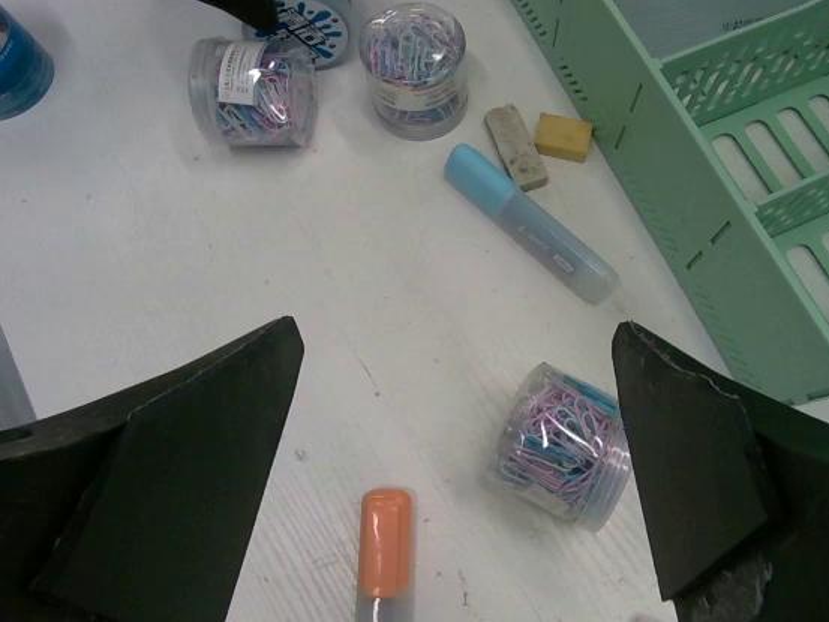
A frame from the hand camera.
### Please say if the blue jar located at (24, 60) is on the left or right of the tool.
left

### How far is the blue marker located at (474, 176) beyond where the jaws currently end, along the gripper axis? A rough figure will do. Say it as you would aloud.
seventeen centimetres

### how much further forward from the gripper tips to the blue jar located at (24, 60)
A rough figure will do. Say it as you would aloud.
twenty-four centimetres

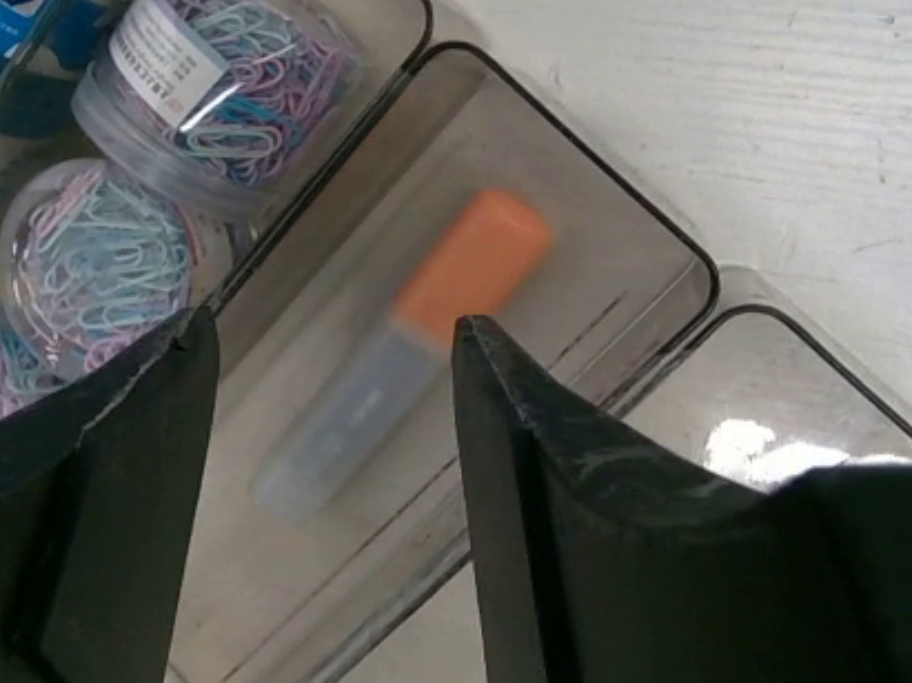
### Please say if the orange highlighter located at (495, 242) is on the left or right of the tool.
right

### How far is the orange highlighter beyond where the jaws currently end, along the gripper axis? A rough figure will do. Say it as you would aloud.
six centimetres

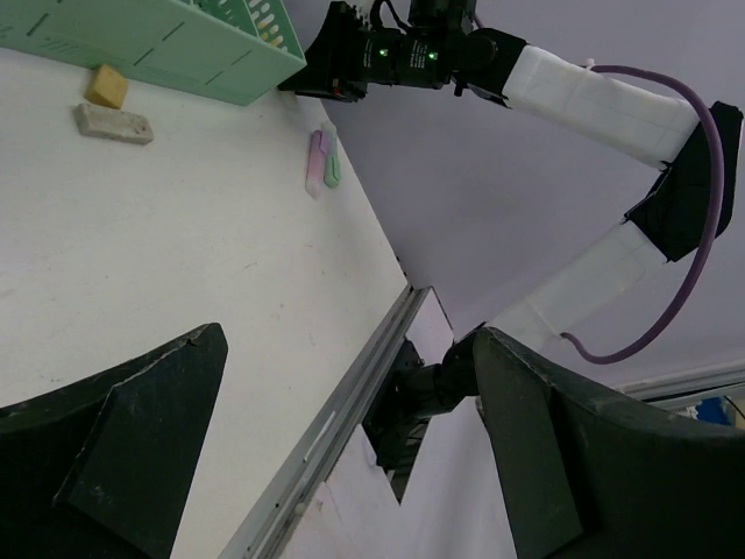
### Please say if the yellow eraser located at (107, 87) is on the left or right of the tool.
left

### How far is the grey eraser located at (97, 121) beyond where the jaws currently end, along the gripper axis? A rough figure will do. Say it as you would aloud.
twenty-one centimetres

